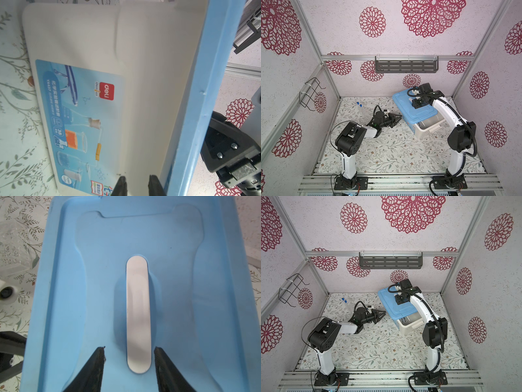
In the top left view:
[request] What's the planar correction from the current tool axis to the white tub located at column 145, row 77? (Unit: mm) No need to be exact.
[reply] Move the gripper 6 millimetres to the right and 63 millimetres up.
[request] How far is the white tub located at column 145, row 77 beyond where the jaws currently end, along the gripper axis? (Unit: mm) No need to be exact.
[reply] Looks like 48 millimetres.
